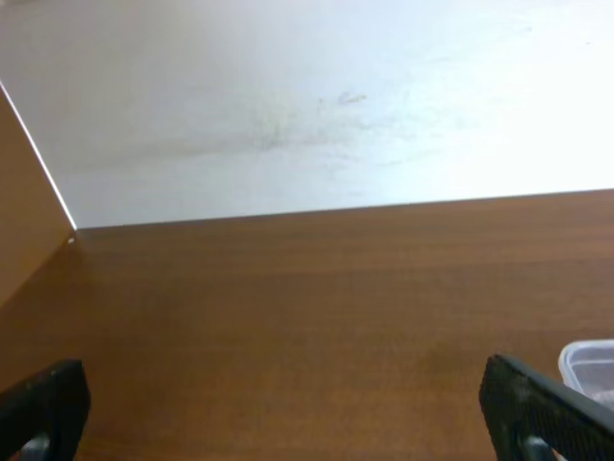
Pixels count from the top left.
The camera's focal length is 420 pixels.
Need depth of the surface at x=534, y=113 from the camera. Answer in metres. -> Approximately 0.549 metres.
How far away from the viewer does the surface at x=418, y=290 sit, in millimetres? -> Depth: 490 millimetres.
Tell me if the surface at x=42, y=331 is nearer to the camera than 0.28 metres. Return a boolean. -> false
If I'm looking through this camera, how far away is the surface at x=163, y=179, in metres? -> Somewhere near 0.665 metres.
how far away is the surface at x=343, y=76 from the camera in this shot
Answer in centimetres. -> Estimated at 54.7 centimetres.
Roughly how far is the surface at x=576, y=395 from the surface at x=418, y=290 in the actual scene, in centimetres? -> Looks like 42.5 centimetres.
